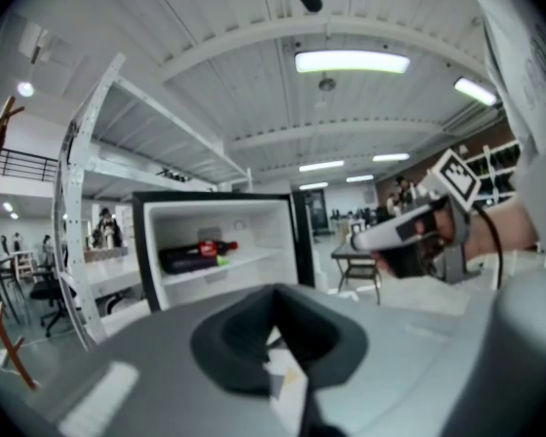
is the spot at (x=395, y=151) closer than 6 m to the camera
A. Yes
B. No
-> A
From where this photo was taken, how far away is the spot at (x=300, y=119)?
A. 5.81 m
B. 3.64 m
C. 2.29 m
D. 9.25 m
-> C
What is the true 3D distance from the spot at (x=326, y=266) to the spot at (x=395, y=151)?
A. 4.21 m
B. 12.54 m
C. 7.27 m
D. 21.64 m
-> A
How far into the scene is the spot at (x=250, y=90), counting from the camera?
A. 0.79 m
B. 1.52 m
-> B
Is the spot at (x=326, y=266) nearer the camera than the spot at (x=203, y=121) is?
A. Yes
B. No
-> B
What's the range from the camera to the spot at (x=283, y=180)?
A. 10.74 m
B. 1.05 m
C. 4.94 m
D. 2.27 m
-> C
